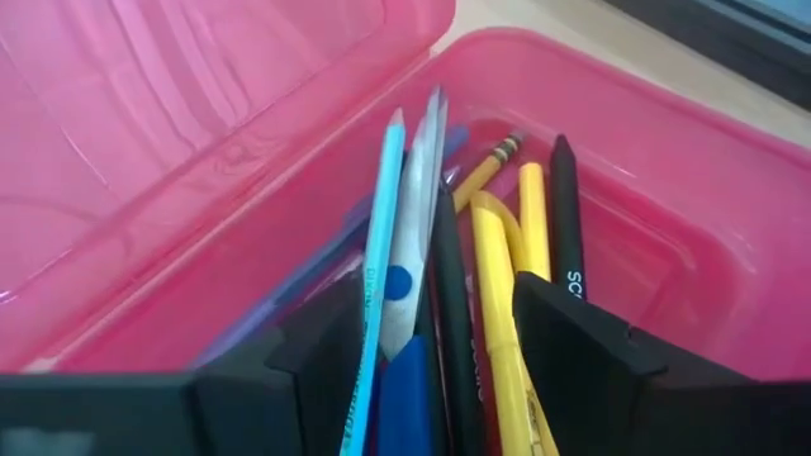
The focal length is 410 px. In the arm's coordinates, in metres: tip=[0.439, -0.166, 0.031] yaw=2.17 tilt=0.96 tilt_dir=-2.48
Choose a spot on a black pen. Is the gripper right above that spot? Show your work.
Black pen: pixel (567, 234)
Spot straight below the gripper: (444, 310)
Offset right in the image: about 0.041 m
Offset up in the image: about 0.026 m
Image right, in the arm's axes = (cos(yaw), sin(yaw)) = (cos(2.17), sin(2.17)) = (-0.564, 0.826)
Image up, in the arm's axes = (-sin(yaw), cos(yaw)) = (-0.826, -0.564)
Move = offset right * image right + offset up * image up = 0.041 * (-0.564, 0.826) + 0.026 * (-0.826, -0.564) = (-0.045, 0.019) m
New position = tip + move = (0.439, -0.166) + (-0.045, 0.019) = (0.394, -0.147) m
Length of the move = sqrt((-0.045)^2 + 0.019^2) = 0.049 m
Lined up (within 0.02 m)? 0.049 >= 0.02, so no
